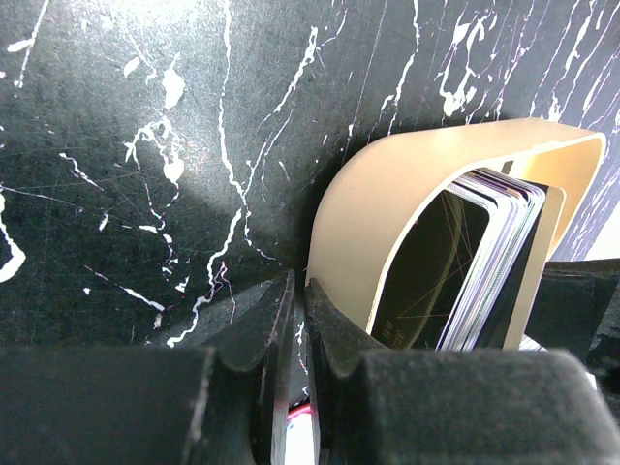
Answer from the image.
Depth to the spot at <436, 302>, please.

~0.137 meters

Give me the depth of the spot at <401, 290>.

~0.151 meters

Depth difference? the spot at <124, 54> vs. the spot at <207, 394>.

~0.049 meters

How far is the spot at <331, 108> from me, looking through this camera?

~0.133 meters

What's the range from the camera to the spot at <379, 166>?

~0.131 meters

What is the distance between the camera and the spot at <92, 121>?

~0.090 meters

